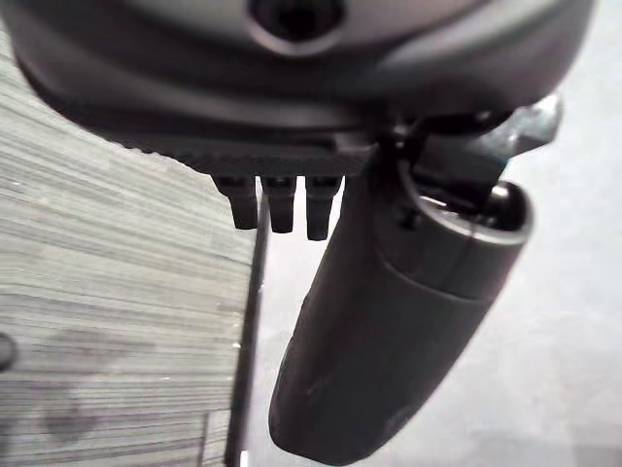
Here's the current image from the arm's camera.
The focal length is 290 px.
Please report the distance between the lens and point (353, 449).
Point (353, 449) sits about 4.7 inches away.
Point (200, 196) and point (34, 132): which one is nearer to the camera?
It looks like point (34, 132) is nearer.
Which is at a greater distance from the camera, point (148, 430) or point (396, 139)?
Point (148, 430) is more distant.
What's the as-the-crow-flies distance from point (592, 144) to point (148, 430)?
31.6 inches
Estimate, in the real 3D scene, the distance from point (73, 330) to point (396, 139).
Estimated: 24.9 inches.
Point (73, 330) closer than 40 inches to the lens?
yes
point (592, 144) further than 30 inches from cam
no
